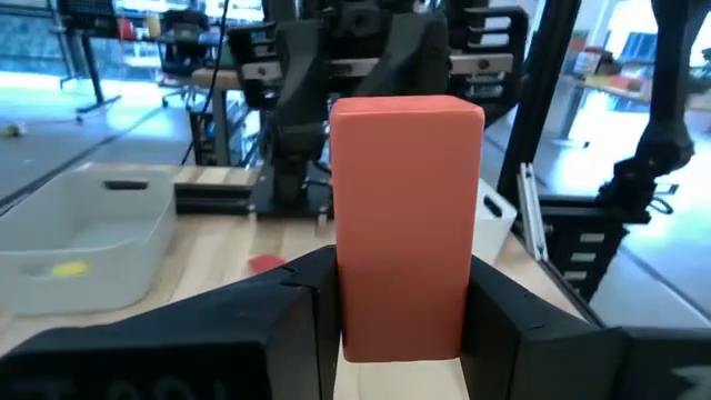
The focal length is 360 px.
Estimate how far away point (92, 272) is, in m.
0.351
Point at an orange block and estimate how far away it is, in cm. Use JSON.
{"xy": [406, 139], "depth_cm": 7.2}
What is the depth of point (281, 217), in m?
0.563
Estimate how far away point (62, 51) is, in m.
3.860
